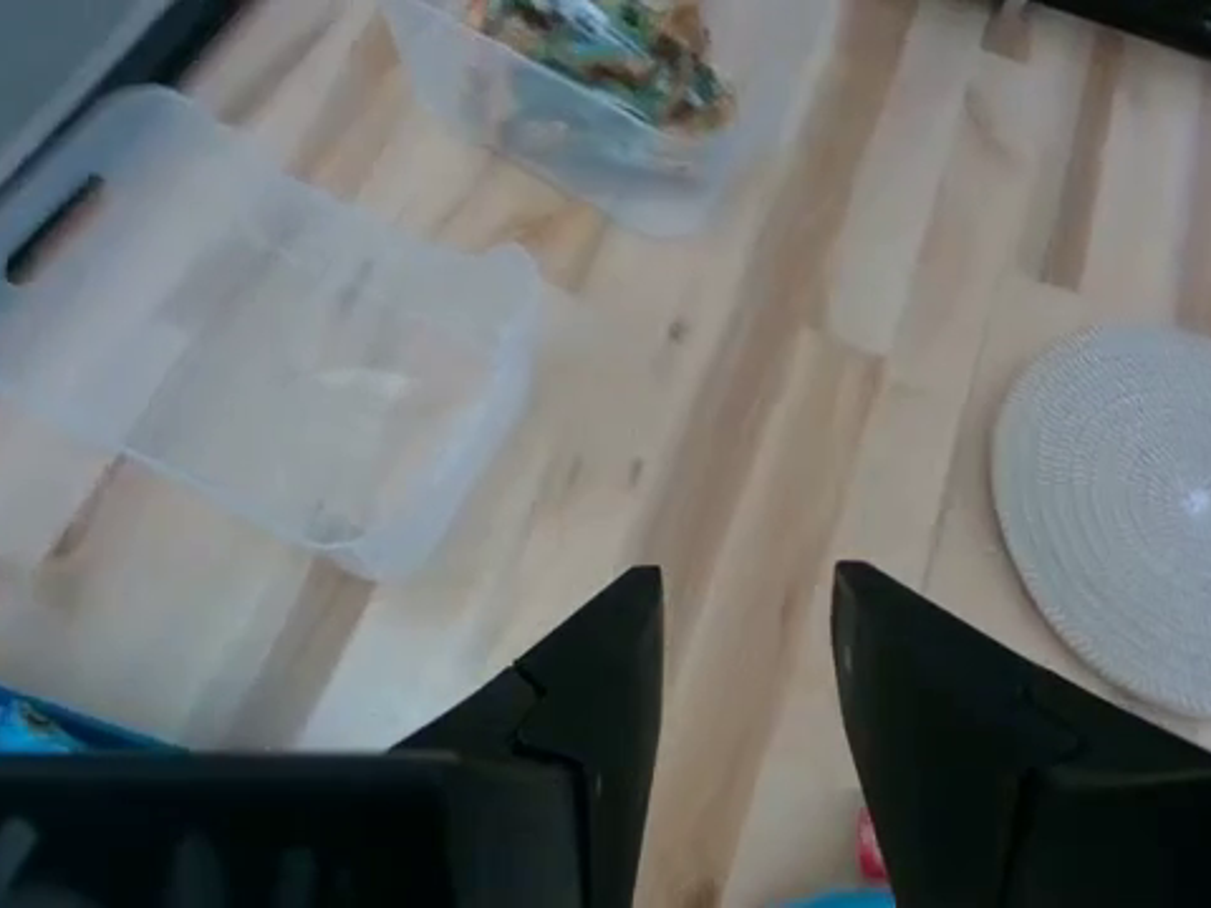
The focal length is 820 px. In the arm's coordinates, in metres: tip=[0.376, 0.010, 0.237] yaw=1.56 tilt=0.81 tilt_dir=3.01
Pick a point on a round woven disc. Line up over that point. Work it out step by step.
Round woven disc: pixel (1192, 518)
Going straight down, the gripper lands at: (632, 776)
Error right in the picture ≈ 0.262 m
Error up in the picture ≈ 0.115 m
Picture right, in the arm's axes = (cos(yaw), sin(yaw)) = (cos(1.56), sin(1.56)) = (0.011, 1.000)
Picture up, in the arm's axes = (-sin(yaw), cos(yaw)) = (-1.000, 0.011)
Move = error right · picture right + error up · picture up = 0.262 · (0.011, 1.000) + 0.115 · (-1.000, 0.011) = (-0.112, 0.263) m
Goal = tip + move = (0.376, 0.010) + (-0.112, 0.263) = (0.264, 0.273) m
Distance to move = √((-0.112)² + 0.263²) = 0.286 m
Lined up already (within 0.02 m)? 0.286 ≥ 0.02, so no
